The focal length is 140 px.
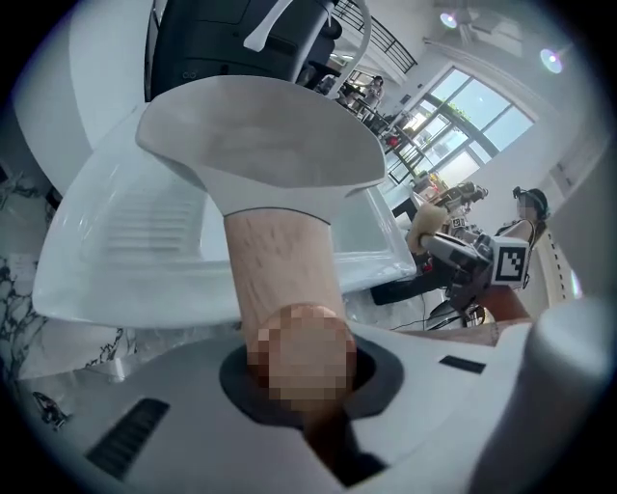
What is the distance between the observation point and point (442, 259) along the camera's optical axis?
19.0 cm

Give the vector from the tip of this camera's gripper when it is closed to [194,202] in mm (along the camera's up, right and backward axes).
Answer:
(128, -201, -95)

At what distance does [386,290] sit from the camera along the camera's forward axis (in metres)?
1.24

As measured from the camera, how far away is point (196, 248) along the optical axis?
16.6 cm

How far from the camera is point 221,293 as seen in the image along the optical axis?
0.14 metres

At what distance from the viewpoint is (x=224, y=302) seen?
0.13m

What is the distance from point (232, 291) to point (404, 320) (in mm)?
1931

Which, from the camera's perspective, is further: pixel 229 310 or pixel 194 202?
pixel 194 202

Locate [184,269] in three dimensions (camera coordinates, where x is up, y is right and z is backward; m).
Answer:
(-0.027, -0.139, -0.134)

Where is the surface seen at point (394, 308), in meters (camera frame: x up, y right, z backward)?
(-0.695, 0.964, -1.409)

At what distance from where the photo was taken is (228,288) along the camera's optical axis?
0.473 feet

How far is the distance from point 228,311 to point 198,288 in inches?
1.65

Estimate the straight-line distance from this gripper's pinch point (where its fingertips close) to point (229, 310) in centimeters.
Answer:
9.1

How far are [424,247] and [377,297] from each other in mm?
1304

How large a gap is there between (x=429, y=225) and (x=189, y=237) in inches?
14.74

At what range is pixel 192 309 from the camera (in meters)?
0.11

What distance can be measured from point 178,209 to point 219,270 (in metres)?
0.14

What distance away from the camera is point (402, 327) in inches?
52.98

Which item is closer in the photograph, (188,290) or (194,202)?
(188,290)

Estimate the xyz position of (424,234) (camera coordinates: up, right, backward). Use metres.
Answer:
(0.019, 0.203, -0.214)

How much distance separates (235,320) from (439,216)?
0.33m

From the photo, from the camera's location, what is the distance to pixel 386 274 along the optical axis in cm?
28.0
